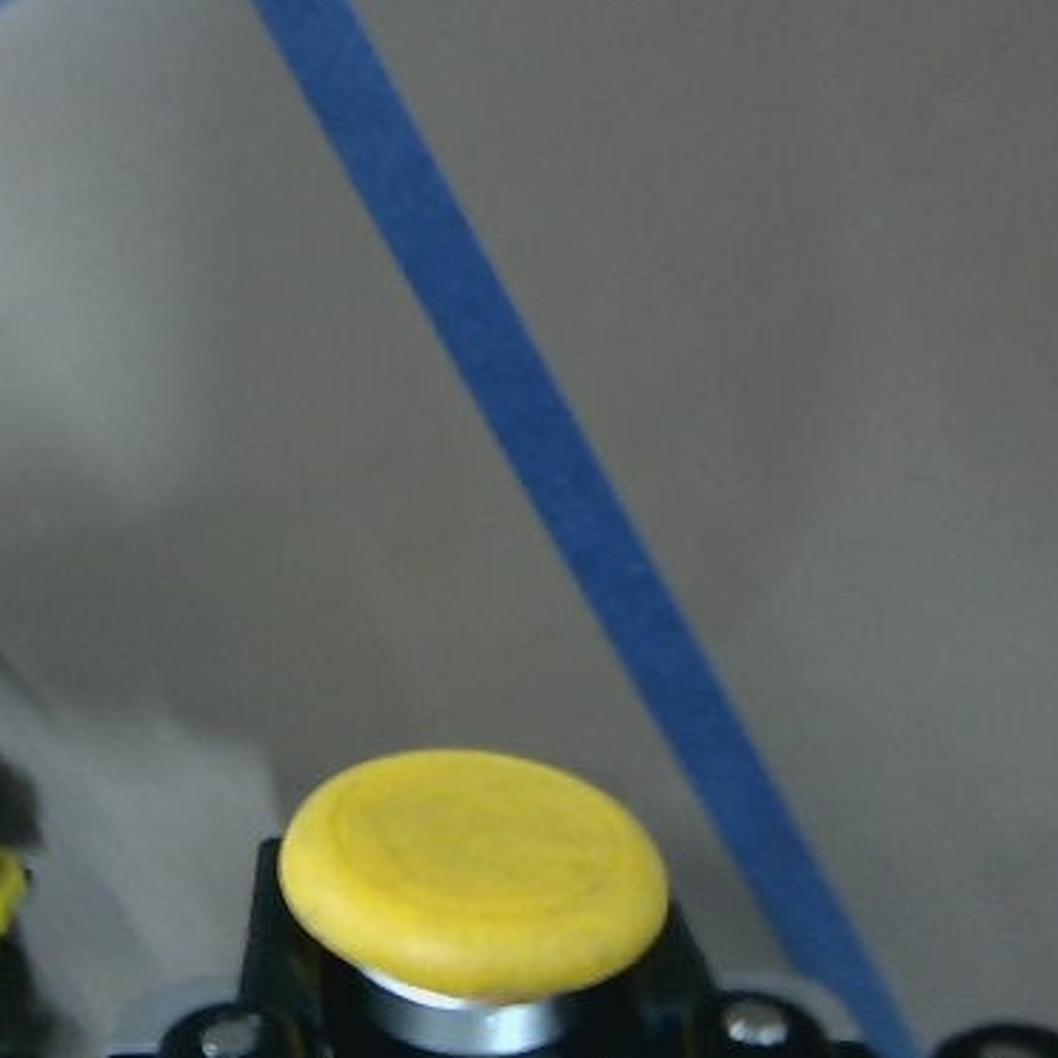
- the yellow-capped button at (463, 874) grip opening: 0.039 m
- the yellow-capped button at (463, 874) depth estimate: 0.129 m
